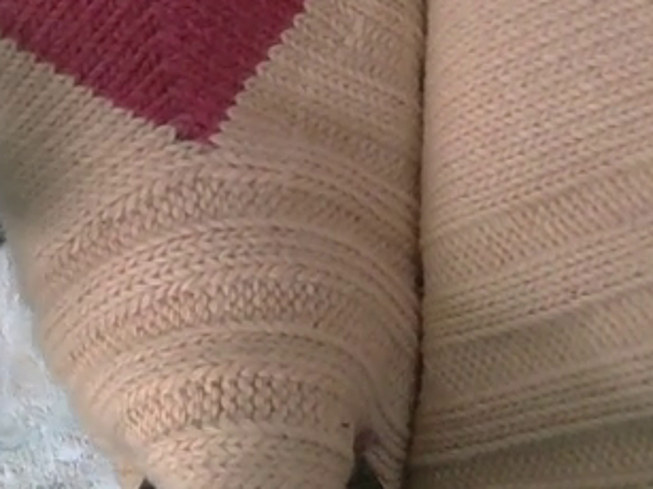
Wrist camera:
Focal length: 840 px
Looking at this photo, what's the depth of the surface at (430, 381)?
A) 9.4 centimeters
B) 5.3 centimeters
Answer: A
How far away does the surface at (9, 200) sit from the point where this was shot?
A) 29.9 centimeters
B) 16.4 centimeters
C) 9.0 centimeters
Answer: C
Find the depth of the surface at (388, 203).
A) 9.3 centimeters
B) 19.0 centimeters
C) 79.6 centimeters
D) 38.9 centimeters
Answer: A
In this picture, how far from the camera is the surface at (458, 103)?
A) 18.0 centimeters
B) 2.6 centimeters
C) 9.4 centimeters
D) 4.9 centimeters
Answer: C
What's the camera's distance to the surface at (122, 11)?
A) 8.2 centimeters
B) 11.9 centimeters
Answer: A
